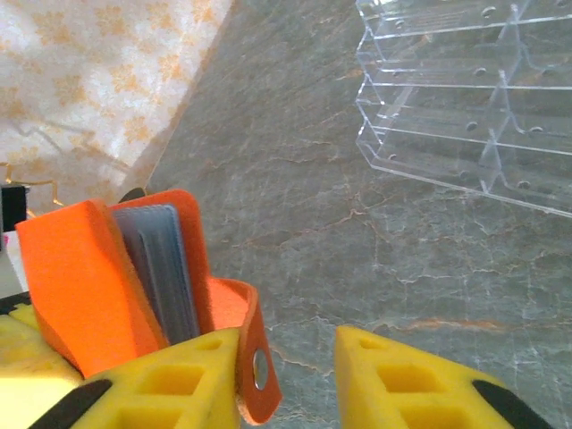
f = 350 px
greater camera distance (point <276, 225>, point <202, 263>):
point <276, 225>
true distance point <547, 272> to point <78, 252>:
22.3 cm
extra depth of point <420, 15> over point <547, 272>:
3.9 cm
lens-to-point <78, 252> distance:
9.3 cm
